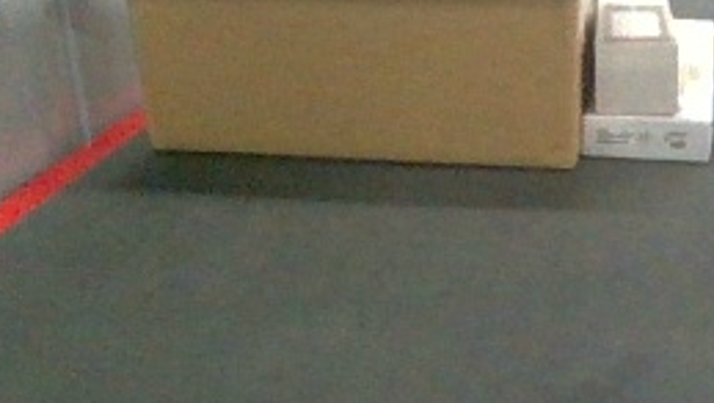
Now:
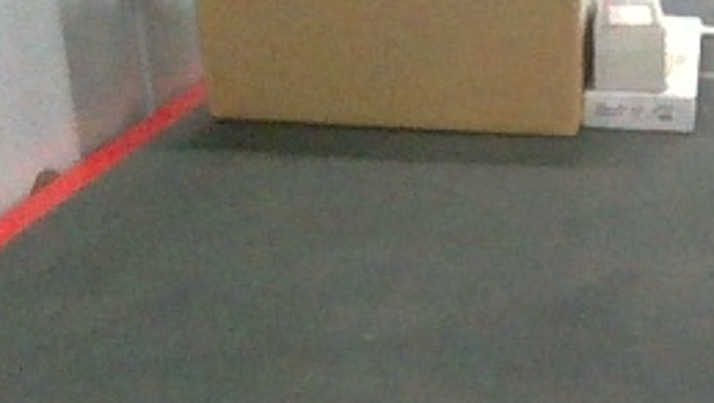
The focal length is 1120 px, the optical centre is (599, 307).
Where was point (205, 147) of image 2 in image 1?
[140, 188]
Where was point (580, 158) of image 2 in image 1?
[580, 198]
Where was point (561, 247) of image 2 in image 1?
[554, 321]
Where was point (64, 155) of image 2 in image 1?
out of view
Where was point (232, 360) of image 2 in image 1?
out of view
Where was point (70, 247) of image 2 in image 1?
out of view
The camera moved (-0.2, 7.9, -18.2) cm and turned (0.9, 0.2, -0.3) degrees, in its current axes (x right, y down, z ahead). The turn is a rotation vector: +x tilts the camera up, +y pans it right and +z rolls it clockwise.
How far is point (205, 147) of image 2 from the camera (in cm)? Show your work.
In image 1: (140, 188)
Lens distortion: small
With the camera's turn undone = (140, 188) rotated by (-0.9, -0.2, 0.3) degrees = (137, 203)
Parallax in x = 137 − 205 = -68 px
Pixels from centre = 137 − 599 = -462 px
Depth = (focal length × move right − pixels from centre × move ahead) ÷ parallax = (1120 × (-0.2) − (-462) × (-18.2)) ÷ (-68) = (-224 − 8408.4) ÷ (-68) = -8632.4 ÷ (-68) = 126.9 cm
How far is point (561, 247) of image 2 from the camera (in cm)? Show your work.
In image 1: (554, 321)
Lens distortion: small
With the camera's turn undone = (554, 321) rotated by (-0.9, -0.2, 0.3) degrees = (550, 338)
Parallax in y = 338 − 247 = 91 px
Pixels from centre = 338 − 307 = 31 px
Depth = (focal length × move down − pixels from centre × move ahead) ÷ parallax = (1120 × 7.9 − 31 × (-18.2)) ÷ 91 = (8848 − (-564.2)) ÷ 91 = 9412.2 ÷ 91 = 103.4 cm
